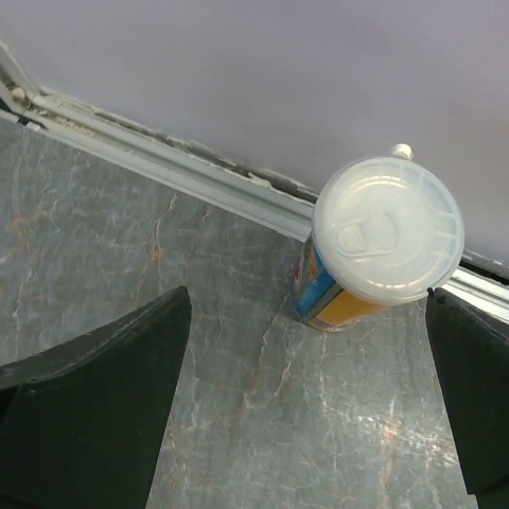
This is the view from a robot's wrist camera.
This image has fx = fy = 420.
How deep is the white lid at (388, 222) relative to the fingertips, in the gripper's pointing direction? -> about 0.041 meters
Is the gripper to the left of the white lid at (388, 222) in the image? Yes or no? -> yes
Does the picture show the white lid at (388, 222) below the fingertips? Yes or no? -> no
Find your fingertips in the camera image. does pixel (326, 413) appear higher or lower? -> lower
